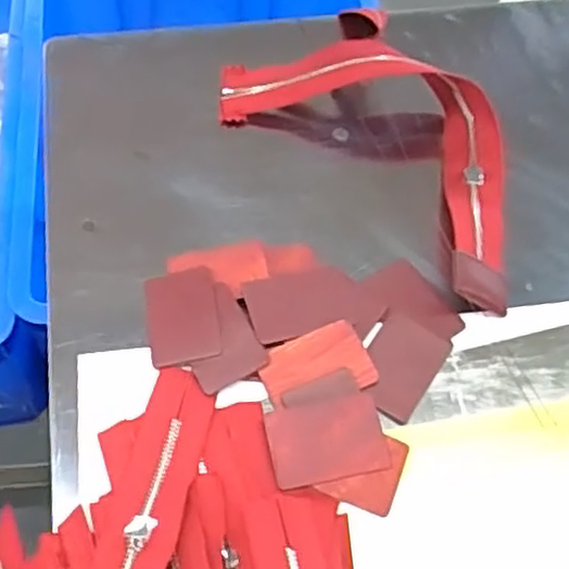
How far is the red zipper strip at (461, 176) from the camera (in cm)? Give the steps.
Endpoints: (220, 77), (506, 286)
True size ≈ 20.1 cm
Apparent size = √((506 − 220)² + (286 − 77)²) = 354 px
Focal length ≈ 730 px
Depth = focal length × true size ÷ apparent size = 730 × 20.1 ÷ 354 = 41.4 cm
